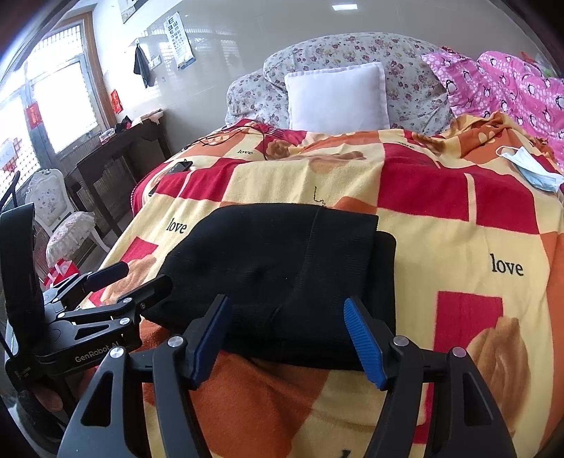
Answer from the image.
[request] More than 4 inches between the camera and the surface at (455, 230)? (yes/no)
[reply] Yes.
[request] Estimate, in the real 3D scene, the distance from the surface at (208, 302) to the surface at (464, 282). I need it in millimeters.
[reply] 240 millimeters.
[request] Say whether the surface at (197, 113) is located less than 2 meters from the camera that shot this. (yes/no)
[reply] Yes.
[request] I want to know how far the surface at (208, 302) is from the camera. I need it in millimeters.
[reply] 162 millimeters.
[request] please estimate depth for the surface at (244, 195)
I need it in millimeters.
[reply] 315 millimeters.
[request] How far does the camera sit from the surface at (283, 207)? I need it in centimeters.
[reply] 20.0 centimeters.
